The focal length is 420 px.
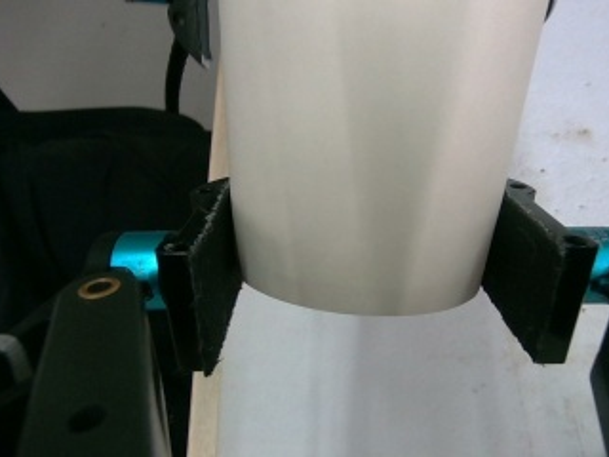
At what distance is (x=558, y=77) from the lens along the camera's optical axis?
256 mm

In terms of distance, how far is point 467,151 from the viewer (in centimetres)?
7.3

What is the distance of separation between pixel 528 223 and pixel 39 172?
409 millimetres

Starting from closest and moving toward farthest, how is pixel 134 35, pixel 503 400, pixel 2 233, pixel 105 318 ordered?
1. pixel 105 318
2. pixel 503 400
3. pixel 2 233
4. pixel 134 35

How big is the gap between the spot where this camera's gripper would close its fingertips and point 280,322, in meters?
0.107

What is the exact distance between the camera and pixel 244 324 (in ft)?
0.684

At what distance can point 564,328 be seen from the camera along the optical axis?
74 mm

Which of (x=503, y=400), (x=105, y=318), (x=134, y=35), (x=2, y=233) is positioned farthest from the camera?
(x=134, y=35)

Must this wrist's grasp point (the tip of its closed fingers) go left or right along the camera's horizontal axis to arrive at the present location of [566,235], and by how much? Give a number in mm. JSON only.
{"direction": "right", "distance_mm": 33}

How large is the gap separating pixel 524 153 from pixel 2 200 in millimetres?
404

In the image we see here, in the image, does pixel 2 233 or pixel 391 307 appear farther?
pixel 2 233

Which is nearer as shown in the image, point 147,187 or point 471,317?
point 471,317

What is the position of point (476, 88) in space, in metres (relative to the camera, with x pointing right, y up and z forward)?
(0.029, 0.024, 0.069)

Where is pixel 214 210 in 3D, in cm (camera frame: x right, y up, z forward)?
(-1.9, 0.4, 8.8)

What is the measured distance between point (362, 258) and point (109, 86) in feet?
4.034

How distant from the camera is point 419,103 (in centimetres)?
6.8

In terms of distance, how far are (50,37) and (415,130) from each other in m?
1.457

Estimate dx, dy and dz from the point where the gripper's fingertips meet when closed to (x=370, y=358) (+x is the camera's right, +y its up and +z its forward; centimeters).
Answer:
(1.7, -5.7, 8.7)

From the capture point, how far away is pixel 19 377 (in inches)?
2.70

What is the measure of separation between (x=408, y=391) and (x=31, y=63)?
1373mm

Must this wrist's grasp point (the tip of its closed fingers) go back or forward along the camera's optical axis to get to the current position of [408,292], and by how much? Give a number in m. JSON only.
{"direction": "back", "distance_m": 0.031}

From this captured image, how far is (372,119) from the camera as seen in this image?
0.069 meters

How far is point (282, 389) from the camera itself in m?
0.196

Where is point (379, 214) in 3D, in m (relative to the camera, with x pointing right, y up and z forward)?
(0.014, 0.003, 0.075)

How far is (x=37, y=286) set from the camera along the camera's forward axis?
341 mm

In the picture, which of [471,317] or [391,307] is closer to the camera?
[391,307]

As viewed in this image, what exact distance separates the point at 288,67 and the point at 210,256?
38 millimetres
